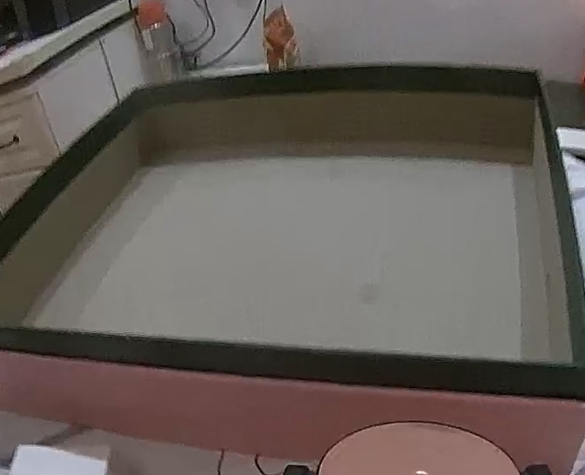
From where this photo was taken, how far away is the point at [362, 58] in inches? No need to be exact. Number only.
52

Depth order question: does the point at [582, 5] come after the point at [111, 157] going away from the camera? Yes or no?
yes

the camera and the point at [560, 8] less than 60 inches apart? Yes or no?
yes

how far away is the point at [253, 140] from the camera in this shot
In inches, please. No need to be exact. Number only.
15

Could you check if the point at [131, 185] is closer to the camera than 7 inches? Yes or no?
no

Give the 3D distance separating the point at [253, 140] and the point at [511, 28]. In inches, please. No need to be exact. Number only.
41

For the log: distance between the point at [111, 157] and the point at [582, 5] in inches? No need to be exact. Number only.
46

